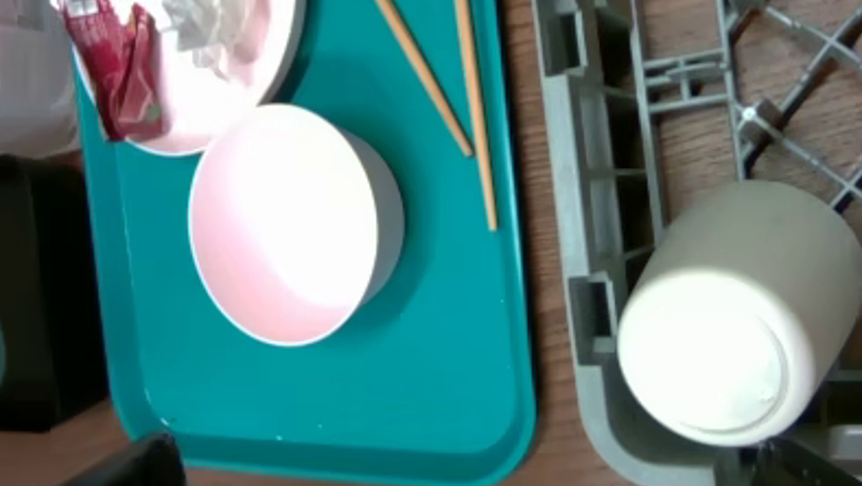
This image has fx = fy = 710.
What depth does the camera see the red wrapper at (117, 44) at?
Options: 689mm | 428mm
428mm

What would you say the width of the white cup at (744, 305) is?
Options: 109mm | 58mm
58mm

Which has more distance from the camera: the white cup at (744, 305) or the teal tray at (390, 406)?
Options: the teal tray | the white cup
the teal tray

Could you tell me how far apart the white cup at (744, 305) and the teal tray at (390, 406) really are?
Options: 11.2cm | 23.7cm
23.7cm

